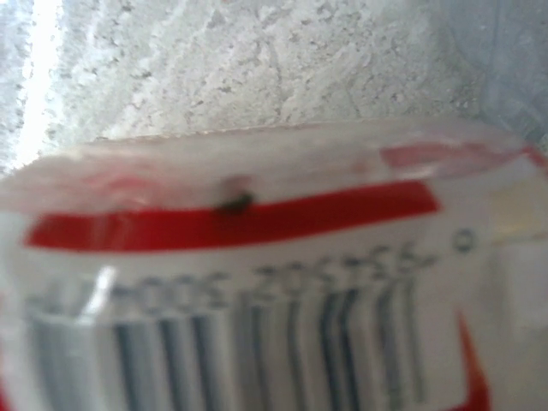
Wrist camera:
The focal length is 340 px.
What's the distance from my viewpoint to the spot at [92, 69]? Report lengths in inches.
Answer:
about 2.9 in
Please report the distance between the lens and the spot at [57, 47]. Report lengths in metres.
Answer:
about 0.071 m
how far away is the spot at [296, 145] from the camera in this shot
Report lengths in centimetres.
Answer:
about 8.4 cm
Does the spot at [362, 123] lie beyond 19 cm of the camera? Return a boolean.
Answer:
false
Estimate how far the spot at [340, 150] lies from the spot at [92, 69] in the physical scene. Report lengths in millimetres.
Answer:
about 60 mm
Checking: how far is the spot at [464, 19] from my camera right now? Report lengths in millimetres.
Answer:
about 82 mm
